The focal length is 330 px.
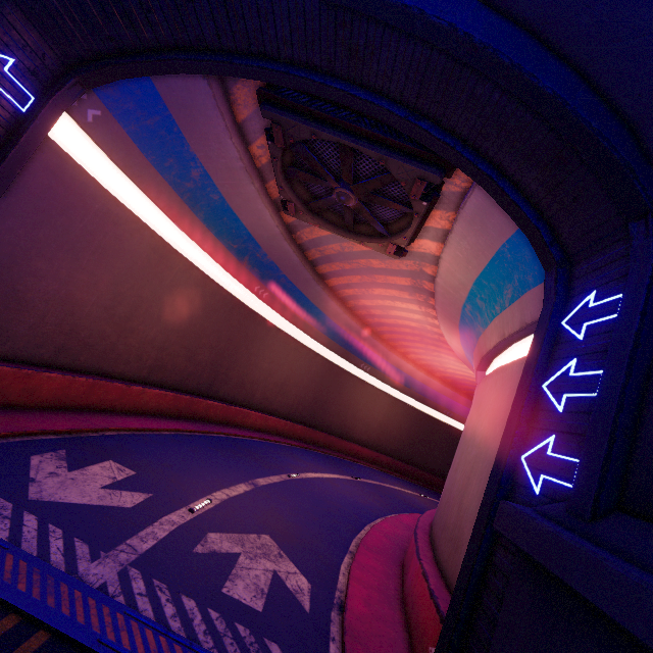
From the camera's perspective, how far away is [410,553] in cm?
1099

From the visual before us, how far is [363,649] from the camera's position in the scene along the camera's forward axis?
6711 millimetres

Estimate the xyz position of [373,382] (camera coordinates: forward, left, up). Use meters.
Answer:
(36.00, -5.23, -6.13)

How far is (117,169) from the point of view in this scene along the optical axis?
11398 mm

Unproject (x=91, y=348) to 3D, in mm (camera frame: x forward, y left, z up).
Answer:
(12859, 9263, -864)

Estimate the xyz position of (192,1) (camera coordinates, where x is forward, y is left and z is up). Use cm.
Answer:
(722, 297, 719)

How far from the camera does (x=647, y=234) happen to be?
197 inches

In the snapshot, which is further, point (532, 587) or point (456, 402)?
point (456, 402)

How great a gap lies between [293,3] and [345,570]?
14571 mm

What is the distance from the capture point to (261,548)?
9.03 metres

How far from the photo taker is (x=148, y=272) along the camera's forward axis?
46.2ft

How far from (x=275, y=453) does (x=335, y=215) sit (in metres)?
14.9

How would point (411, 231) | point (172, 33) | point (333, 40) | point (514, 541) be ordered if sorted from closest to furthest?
point (514, 541)
point (333, 40)
point (172, 33)
point (411, 231)

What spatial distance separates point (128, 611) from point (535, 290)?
35.7 ft

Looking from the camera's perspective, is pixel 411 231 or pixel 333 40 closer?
pixel 333 40

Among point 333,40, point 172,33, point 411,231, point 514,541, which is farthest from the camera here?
point 411,231

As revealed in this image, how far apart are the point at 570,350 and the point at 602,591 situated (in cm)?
412

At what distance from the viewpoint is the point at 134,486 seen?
9250mm

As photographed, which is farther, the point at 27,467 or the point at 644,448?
the point at 27,467

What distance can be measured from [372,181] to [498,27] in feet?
15.9

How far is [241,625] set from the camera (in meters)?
6.09

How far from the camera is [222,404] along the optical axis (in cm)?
2111

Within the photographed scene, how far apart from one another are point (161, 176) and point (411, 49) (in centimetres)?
956
